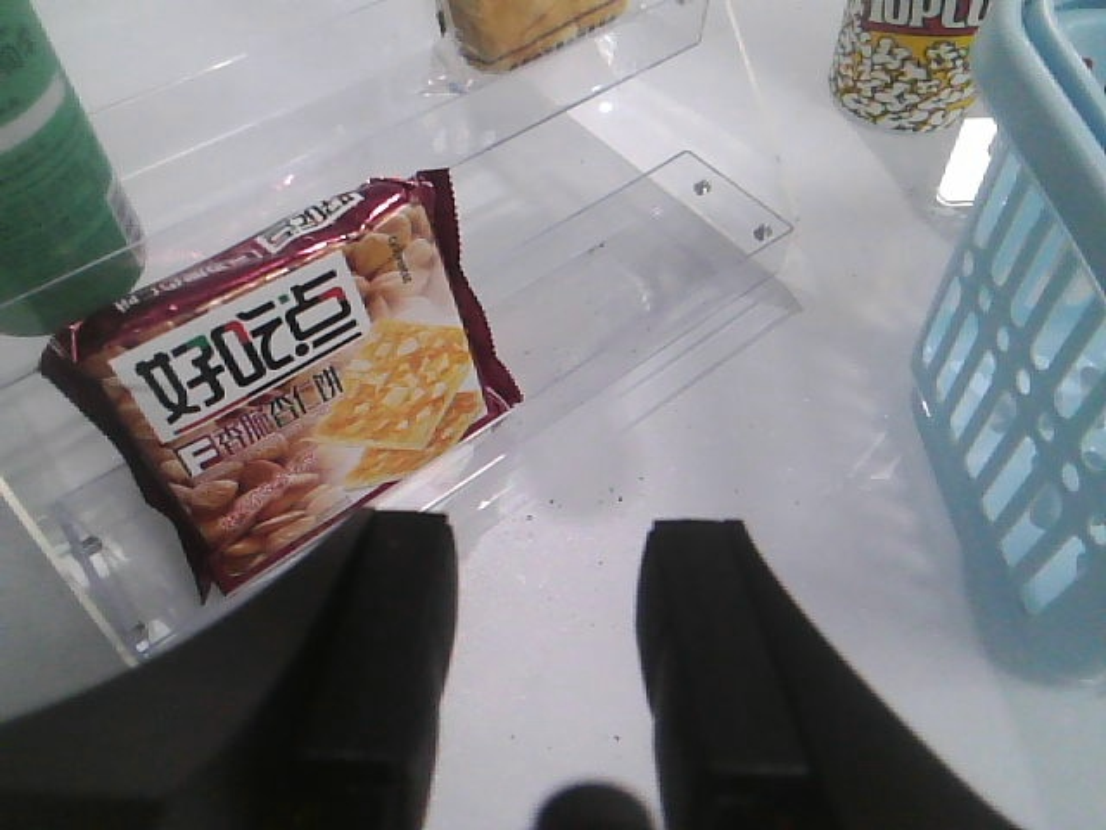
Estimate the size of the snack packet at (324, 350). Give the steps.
True span ≈ 13.3 cm
Endpoints: (133, 469), (459, 268)
Span in the image = √((459 - 133)² + (469 - 268)²) = 383 px
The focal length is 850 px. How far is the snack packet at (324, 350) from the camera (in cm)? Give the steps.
Depth = focal length × true span / span in the image = 850 × 13.3 / 383 = 29.5 cm
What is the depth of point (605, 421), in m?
0.394
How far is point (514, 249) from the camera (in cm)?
46.0
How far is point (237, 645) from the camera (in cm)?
8.0
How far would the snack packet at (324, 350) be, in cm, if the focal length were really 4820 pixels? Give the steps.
Depth = focal length × true span / span in the image = 4820 × 13.3 / 383 = 167.4 cm
